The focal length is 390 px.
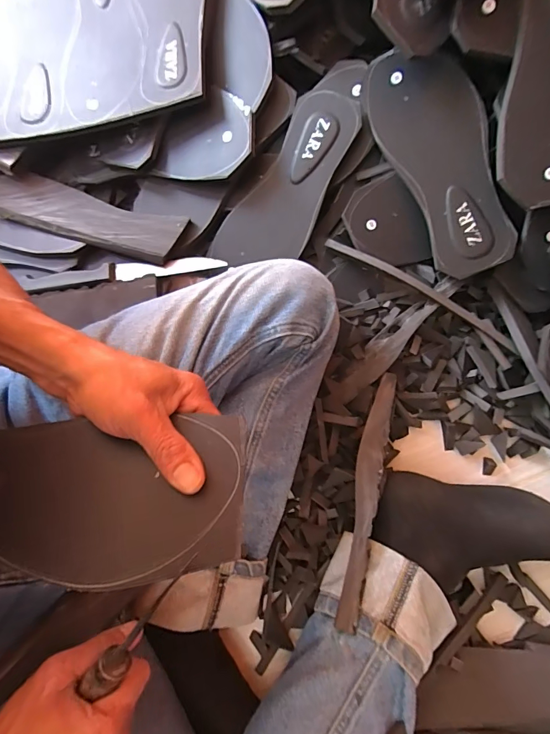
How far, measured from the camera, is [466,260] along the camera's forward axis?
0.41 meters

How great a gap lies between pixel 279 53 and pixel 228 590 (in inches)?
22.67

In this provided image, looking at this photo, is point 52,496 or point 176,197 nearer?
point 52,496

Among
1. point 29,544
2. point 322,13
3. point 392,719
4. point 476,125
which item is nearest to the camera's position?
point 29,544

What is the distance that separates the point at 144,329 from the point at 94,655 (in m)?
0.25

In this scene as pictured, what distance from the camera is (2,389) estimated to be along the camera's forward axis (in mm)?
363

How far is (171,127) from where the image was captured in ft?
1.50

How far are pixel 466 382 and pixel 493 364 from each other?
0.114 ft

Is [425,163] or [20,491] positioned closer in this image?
[20,491]

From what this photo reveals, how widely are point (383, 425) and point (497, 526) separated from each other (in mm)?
140

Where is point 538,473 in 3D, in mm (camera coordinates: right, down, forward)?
(300, 121, 445)

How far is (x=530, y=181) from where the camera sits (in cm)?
37.5

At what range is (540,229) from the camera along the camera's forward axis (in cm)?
40.4

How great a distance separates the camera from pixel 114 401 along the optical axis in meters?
0.23

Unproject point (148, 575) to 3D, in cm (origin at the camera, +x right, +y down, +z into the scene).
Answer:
(-7.0, 11.5, 21.6)

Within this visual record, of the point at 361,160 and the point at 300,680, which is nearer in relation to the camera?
the point at 300,680

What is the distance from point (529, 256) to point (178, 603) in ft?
1.65

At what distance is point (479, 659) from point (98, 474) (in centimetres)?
40.8

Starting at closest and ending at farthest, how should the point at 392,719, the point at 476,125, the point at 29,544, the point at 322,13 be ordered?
1. the point at 29,544
2. the point at 392,719
3. the point at 476,125
4. the point at 322,13

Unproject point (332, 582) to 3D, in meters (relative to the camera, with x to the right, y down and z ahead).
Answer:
(0.057, 0.216, 0.392)

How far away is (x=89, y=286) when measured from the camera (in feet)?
1.55

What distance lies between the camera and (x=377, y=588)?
1.201ft

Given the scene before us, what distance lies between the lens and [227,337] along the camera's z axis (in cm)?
34.9
